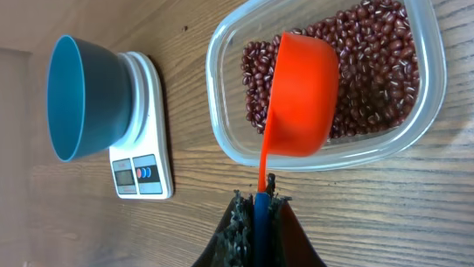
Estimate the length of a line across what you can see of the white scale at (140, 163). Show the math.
Actual span: about 21.0 cm
Edges: (127, 53), (144, 198)
Apparent span = sqrt((144 - 127)^2 + (198 - 53)^2) = 146 px
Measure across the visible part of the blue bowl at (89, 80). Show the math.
Actual span: about 13.8 cm
Edges: (86, 154), (91, 44)
Apparent span = sqrt((91 - 86)^2 + (154 - 44)^2) = 110 px
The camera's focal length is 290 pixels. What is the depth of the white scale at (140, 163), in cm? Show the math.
Depth = focal length * actual span / apparent span = 290 * 21.0 / 146 = 41.7 cm
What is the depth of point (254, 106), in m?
0.23
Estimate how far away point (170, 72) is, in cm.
39.9
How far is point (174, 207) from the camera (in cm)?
38.7
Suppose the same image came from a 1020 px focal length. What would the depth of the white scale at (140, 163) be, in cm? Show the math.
Depth = focal length * actual span / apparent span = 1020 * 21.0 / 146 = 146.7 cm
